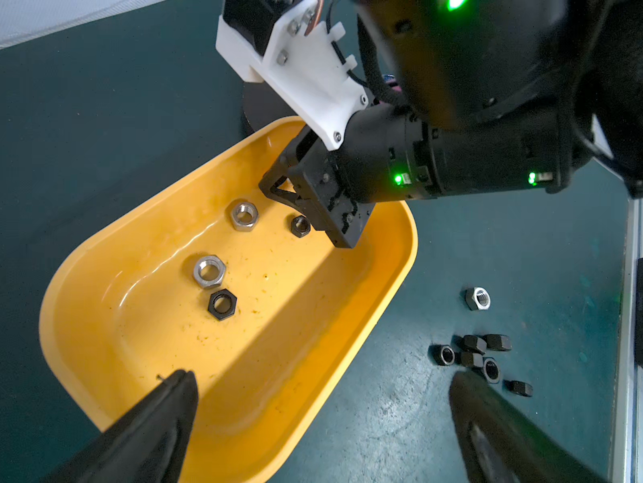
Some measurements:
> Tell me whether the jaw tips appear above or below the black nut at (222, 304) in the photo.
below
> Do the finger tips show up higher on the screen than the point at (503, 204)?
no
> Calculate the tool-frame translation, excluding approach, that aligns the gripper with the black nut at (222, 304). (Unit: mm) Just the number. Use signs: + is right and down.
-83, 60
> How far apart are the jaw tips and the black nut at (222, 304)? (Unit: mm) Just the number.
152
